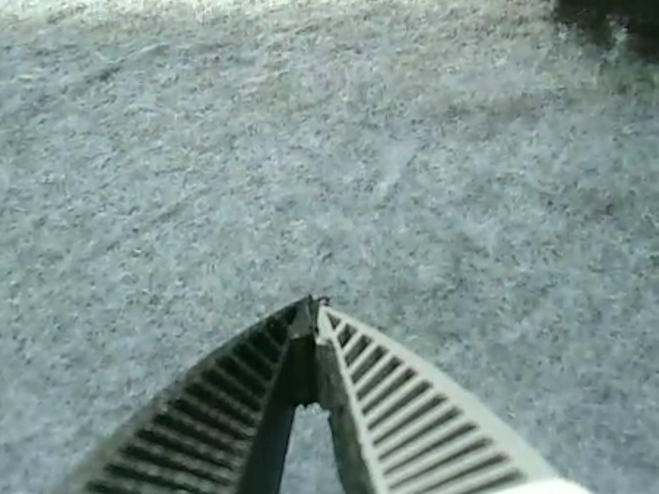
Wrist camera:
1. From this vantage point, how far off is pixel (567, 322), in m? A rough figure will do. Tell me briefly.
Pixel (567, 322) has a depth from the camera of 0.16 m.
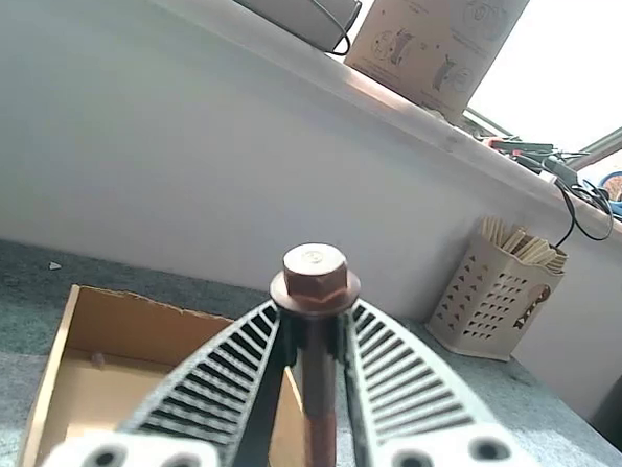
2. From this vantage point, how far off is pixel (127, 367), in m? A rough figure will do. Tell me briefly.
Pixel (127, 367) has a depth from the camera of 0.34 m.
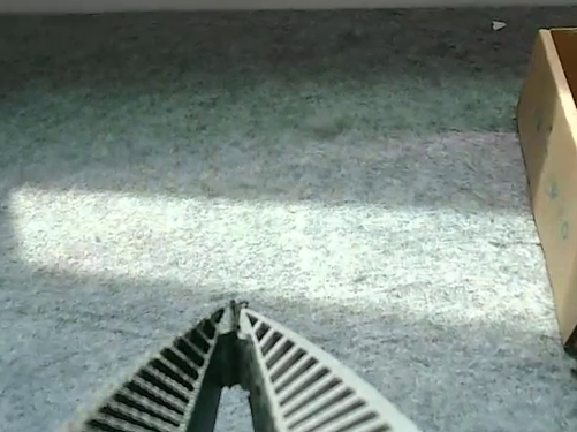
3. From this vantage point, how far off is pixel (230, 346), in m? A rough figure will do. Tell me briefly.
Pixel (230, 346) has a depth from the camera of 0.12 m.
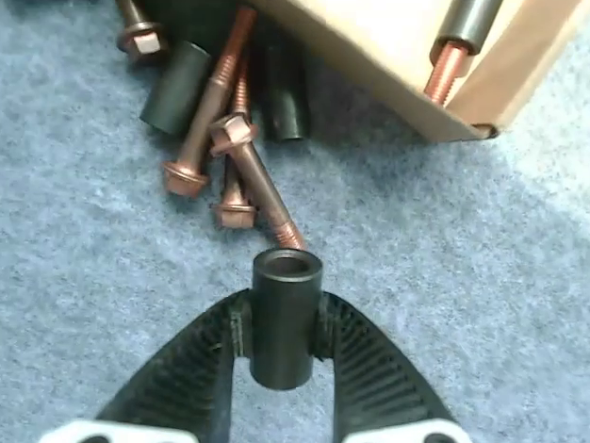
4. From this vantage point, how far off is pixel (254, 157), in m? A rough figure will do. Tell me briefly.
Pixel (254, 157) has a depth from the camera of 0.16 m.
